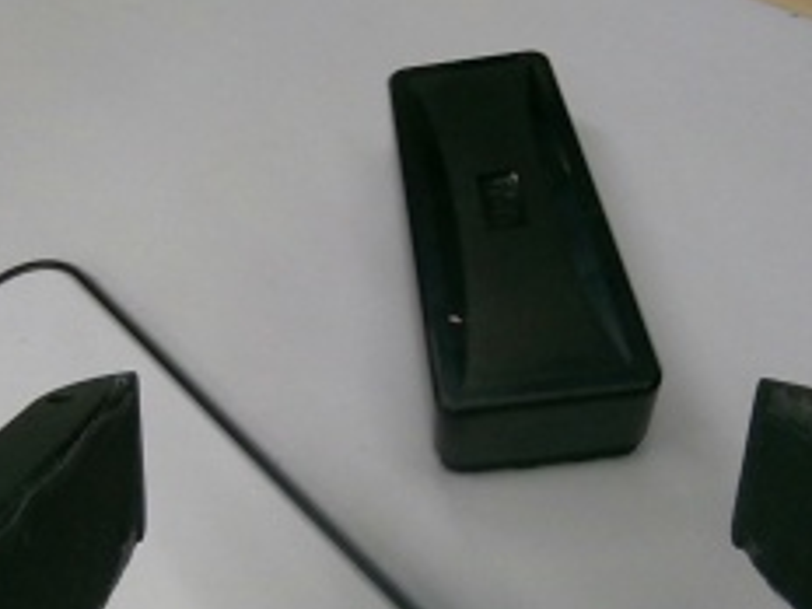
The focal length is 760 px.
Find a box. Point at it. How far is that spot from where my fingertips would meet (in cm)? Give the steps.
Where the fingertips would meet: pixel (423, 401), depth ~ 11.2 cm
Box: pixel (516, 253), depth ~ 18.2 cm
Ahead = object depth - fingertip depth = 18.2 - 11.2 = 7.0 cm
Right of the fingertips ~ 2.8 cm
Down from the fingertips ~ -3.1 cm
Distance = sqrt(ahead**2 + right**2 + down**2) = sqrt(7.0**2 + 2.8**2 + (-3.1)**2) = 8.2 cm
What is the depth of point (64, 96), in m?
0.29
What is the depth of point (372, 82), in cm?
27.1
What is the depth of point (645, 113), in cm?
24.3
